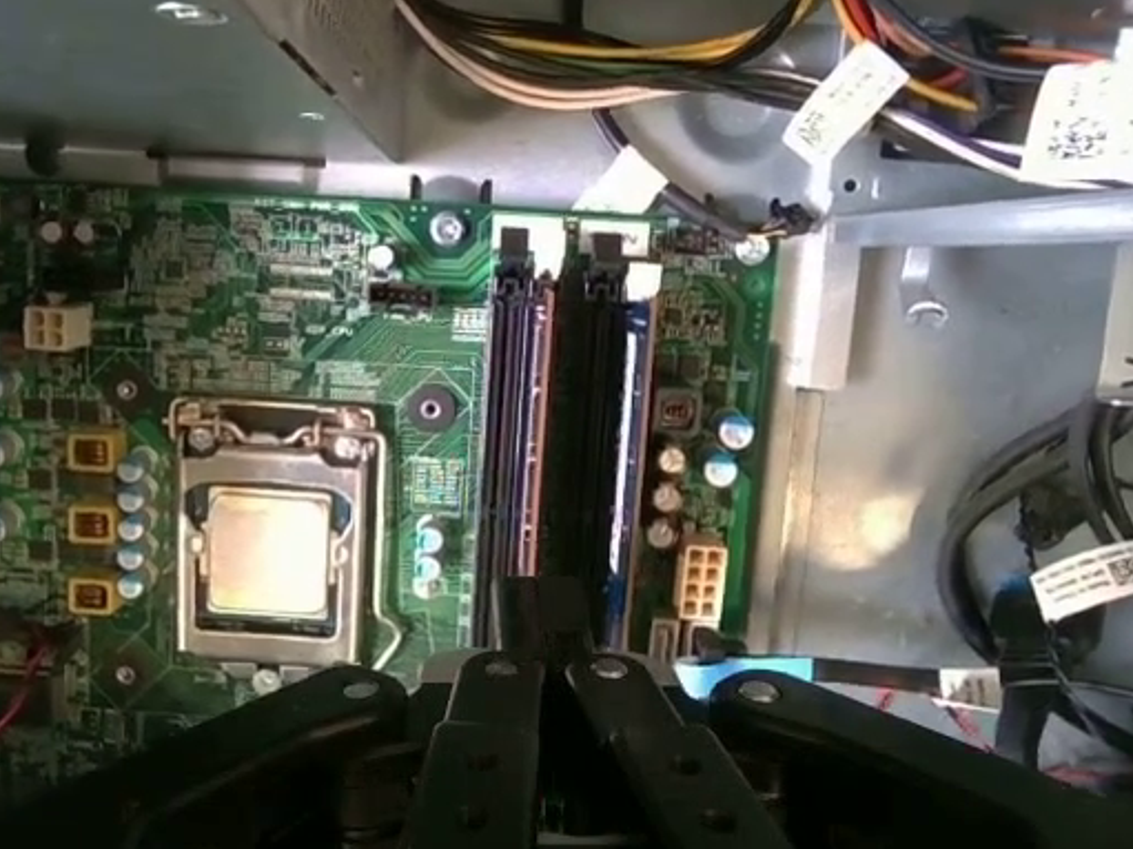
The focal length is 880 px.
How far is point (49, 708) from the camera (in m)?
0.227
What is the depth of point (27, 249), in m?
0.211
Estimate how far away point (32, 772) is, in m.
0.230
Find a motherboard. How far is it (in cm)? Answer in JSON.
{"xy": [120, 462], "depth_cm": 21.2}
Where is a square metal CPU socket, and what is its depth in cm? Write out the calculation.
Position in the image: (278, 475)
Edges: (278, 402), (278, 666)
Apparent size = 666 - 402 = 264 px
Actual size ~ 6.7 cm
Depth = focal length * actual size / apparent size = 880 * 6.7 / 264 = 22.3 cm
